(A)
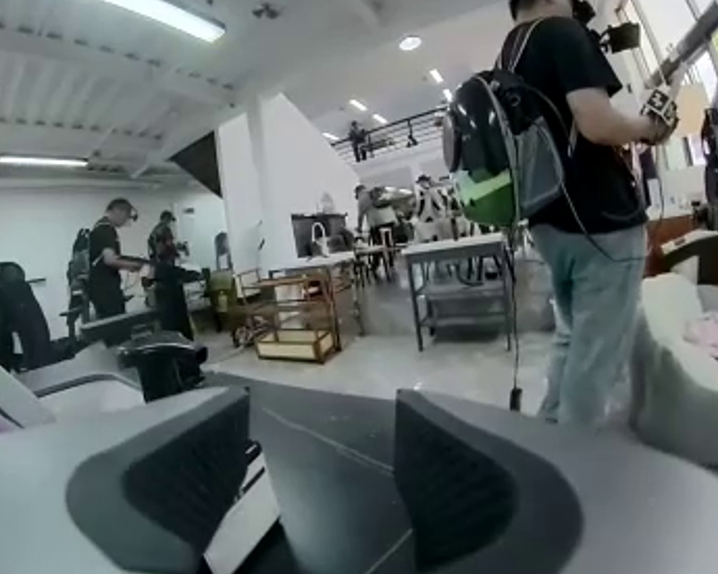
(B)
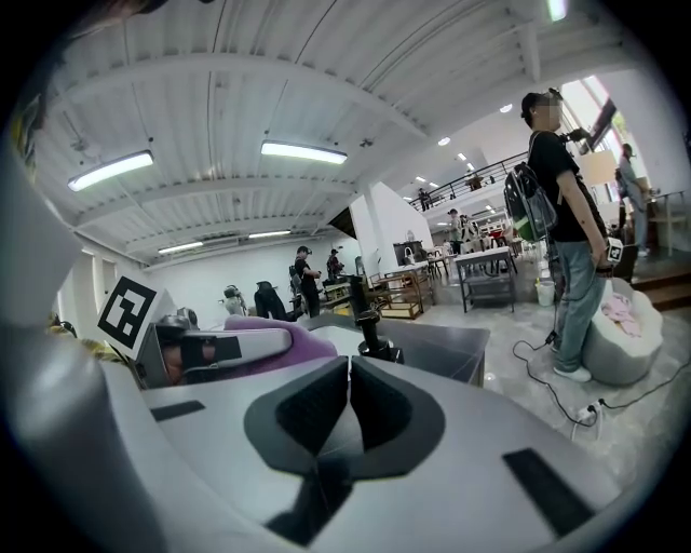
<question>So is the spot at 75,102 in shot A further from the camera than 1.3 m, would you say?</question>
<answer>yes</answer>
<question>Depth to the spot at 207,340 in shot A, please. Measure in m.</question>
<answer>3.36 m</answer>
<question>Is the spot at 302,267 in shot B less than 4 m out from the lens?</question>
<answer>yes</answer>
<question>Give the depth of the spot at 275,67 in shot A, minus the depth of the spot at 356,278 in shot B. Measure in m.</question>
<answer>2.10 m</answer>
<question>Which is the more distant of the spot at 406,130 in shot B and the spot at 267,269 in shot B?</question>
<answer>the spot at 267,269 in shot B</answer>
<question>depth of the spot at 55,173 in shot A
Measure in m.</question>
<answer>3.13 m</answer>
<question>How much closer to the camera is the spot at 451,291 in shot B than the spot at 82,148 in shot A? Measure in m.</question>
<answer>0.51 m</answer>
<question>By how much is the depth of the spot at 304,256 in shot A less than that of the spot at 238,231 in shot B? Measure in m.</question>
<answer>0.80 m</answer>
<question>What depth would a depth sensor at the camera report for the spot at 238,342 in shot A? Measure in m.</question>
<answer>3.03 m</answer>
